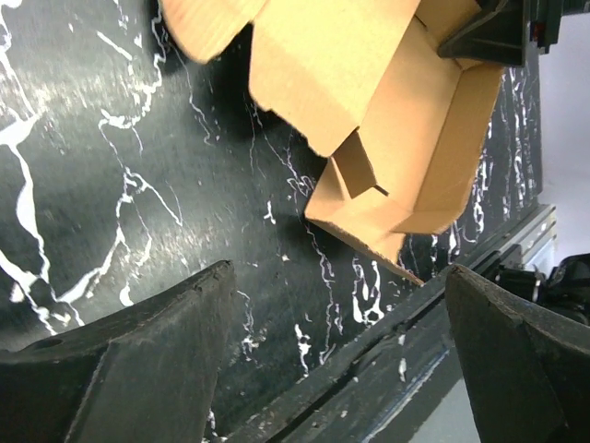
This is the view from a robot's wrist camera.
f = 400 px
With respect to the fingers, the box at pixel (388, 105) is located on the right.
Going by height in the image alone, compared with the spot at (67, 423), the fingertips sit higher.
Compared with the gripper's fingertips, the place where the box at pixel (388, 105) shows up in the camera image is higher.
